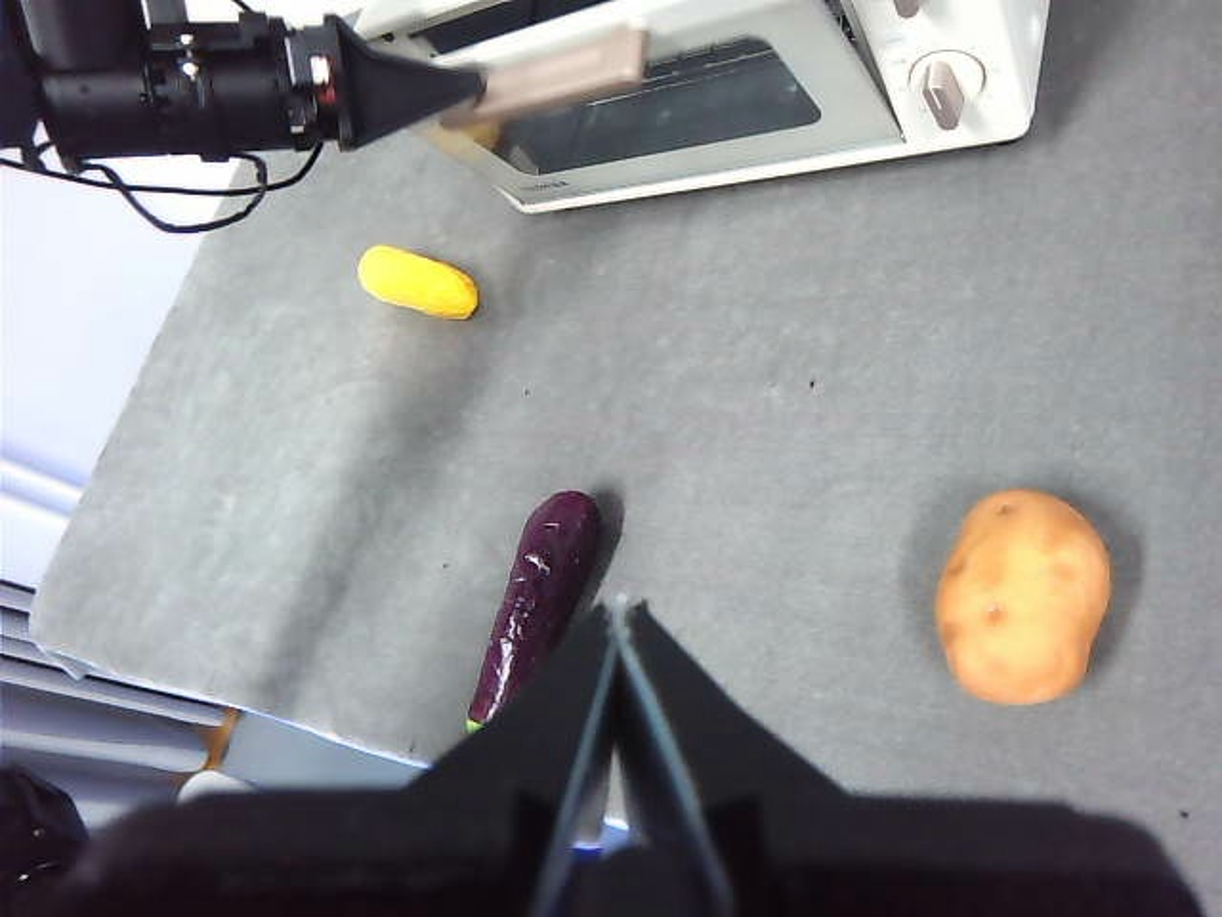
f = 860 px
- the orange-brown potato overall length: 9 centimeters
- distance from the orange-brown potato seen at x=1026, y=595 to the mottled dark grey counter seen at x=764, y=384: 21 centimeters
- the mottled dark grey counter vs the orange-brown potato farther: the mottled dark grey counter
